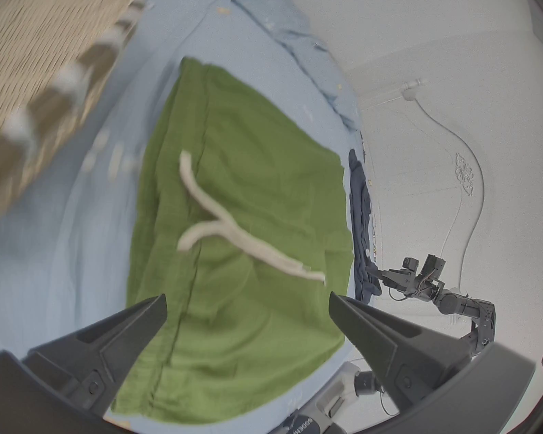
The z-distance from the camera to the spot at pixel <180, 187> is 11.7 centimetres.
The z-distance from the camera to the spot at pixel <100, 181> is 8.9 centimetres.
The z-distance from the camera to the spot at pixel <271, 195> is 19.5 centimetres.
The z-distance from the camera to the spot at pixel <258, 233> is 17.6 centimetres.
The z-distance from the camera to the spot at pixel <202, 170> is 12.8 centimetres.
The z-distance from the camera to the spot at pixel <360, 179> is 67.0 centimetres.
